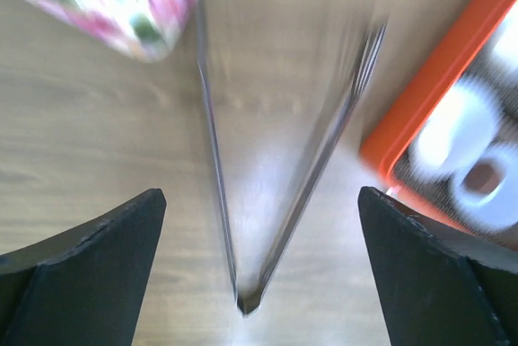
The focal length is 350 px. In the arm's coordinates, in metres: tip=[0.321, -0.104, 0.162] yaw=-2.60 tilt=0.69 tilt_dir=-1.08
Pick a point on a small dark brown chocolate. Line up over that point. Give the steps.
Small dark brown chocolate: pixel (483, 178)
Where the gripper would land: (254, 140)
Offset right in the picture ≈ 0.196 m
Offset up in the picture ≈ -0.031 m
Picture right, in the arm's axes = (cos(yaw), sin(yaw)) = (cos(-2.60), sin(-2.60)) = (-0.857, -0.516)
Picture up, in the arm's axes = (-sin(yaw), cos(yaw)) = (0.516, -0.857)
Move = offset right × picture right + offset up × picture up = 0.196 × (-0.857, -0.516) + (-0.031) × (0.516, -0.857) = (-0.184, -0.075) m
Target = tip + move = (0.321, -0.104) + (-0.184, -0.075) = (0.137, -0.179) m
Distance to move = √((-0.184)² + (-0.075)²) = 0.199 m
Already lined up (within 0.02 m)? 0.199 ≥ 0.02, so no
